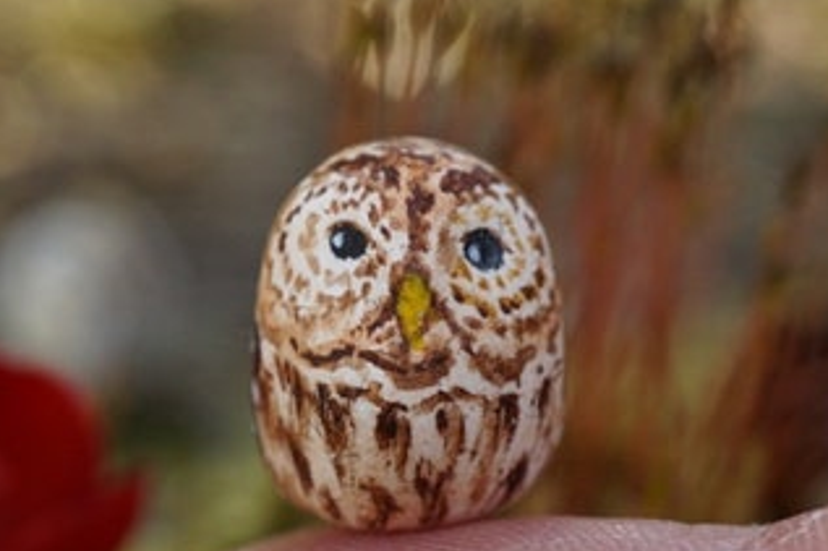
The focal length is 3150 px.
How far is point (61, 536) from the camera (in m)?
0.125
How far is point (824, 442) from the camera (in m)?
0.140
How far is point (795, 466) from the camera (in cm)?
14.0
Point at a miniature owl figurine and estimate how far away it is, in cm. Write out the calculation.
Location: (406, 338)
Opposite edges: (406, 526), (411, 139)
Span in pixels = sqrt((411 - 406)**2 + (526 - 139)**2) = 387 px
Actual span ~ 1.3 cm
Distance from the camera = focal length * actual span / span in pixels = 3150 * 1.3 / 387 = 10.6 cm
